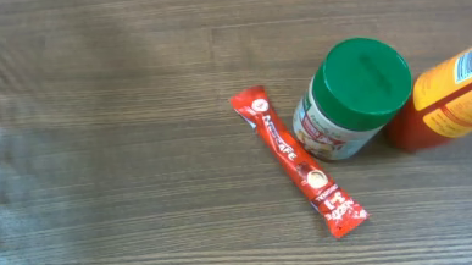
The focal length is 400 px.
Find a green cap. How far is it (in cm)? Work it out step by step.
Pixel: (362, 82)
Endpoints: (334, 121), (389, 48)
Apparent size = √((389 - 334)² + (121 - 48)²) = 91 px
True size ≈ 6.6 cm
Depth = focal length × true size / apparent size = 400 × 6.6 / 91 = 29.0 cm
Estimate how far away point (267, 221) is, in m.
0.333
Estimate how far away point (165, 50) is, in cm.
38.4
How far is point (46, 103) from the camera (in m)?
0.362
